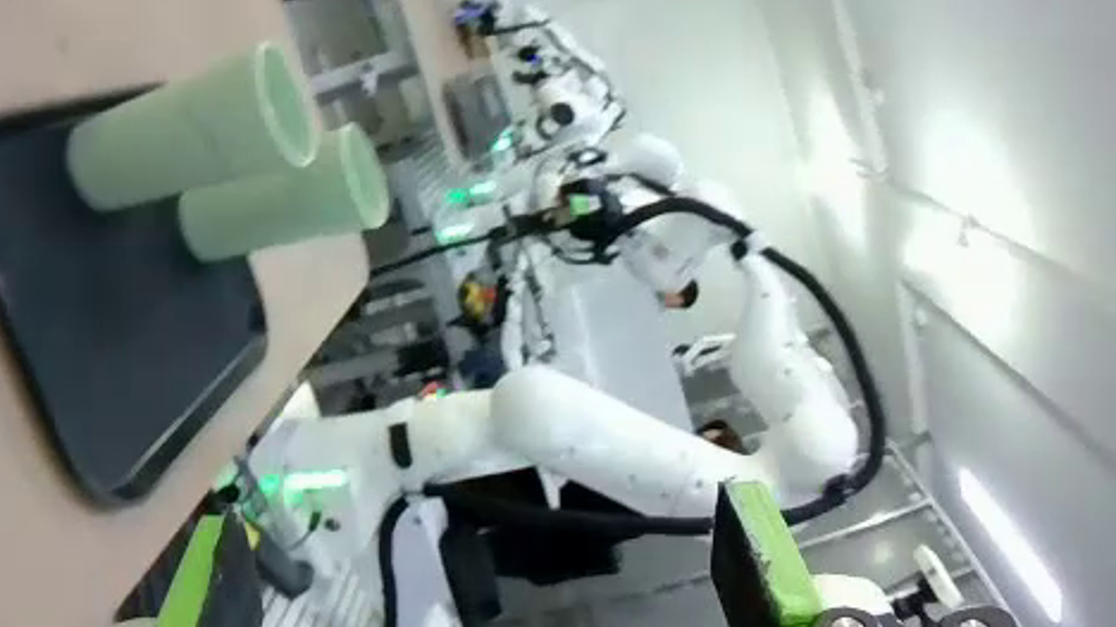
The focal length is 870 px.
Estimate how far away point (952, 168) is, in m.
3.131
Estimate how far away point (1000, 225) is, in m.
2.850
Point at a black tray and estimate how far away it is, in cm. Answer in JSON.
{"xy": [132, 337], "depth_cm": 58.7}
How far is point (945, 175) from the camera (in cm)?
320.7
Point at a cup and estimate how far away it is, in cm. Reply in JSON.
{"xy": [232, 122], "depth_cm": 53.2}
